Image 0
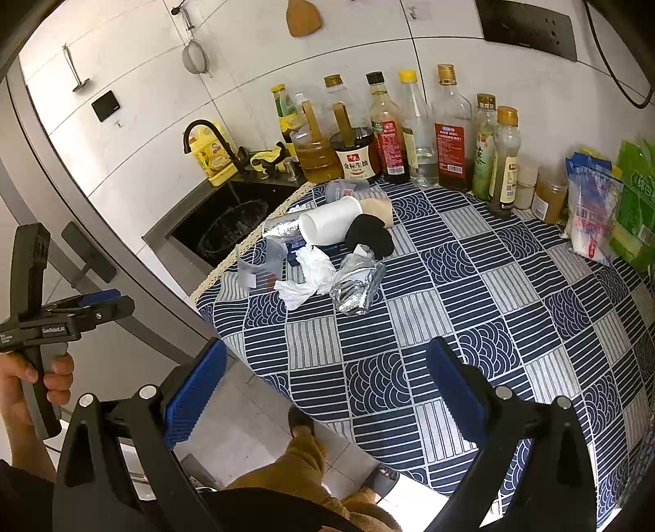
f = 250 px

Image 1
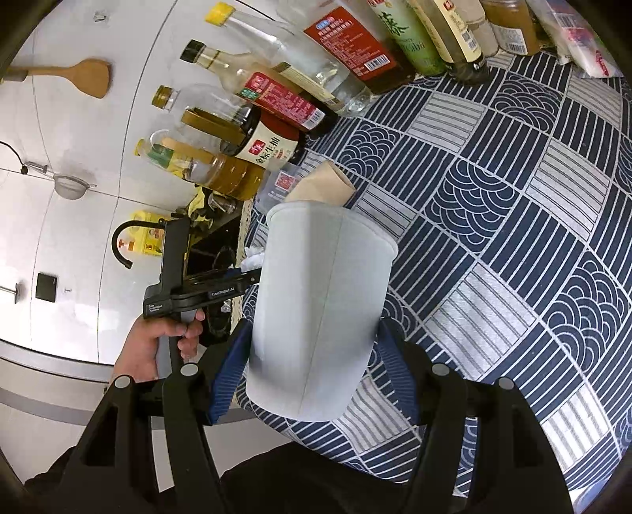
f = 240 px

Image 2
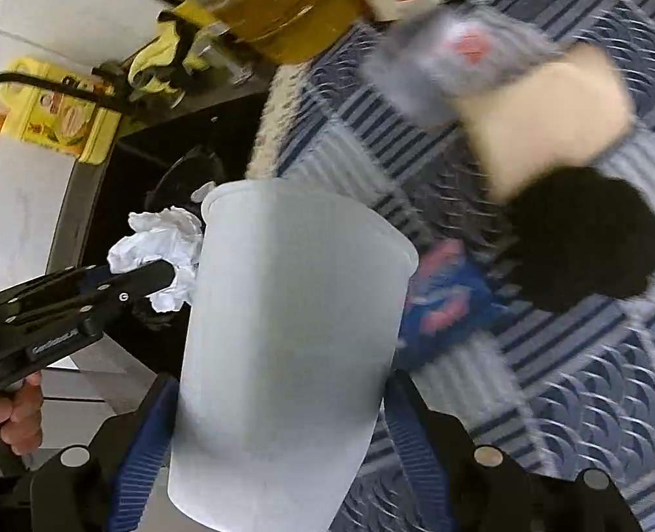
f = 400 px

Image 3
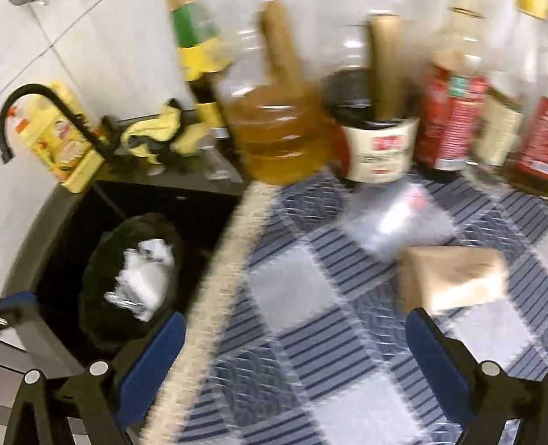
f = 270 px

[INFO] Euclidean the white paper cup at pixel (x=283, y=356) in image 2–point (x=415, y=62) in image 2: 16.9 centimeters
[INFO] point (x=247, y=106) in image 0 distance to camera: 68.4 centimeters
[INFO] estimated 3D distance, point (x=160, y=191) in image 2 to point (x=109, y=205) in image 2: 11.8 centimeters
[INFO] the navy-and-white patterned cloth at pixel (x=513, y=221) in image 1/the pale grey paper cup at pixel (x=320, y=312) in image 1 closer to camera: the pale grey paper cup
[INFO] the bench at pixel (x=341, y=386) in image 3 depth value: 19.6 centimeters
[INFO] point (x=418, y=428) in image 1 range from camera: 16.9 centimeters
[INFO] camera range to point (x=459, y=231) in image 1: 18.3 centimeters
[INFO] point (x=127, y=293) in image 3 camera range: 45.3 centimeters
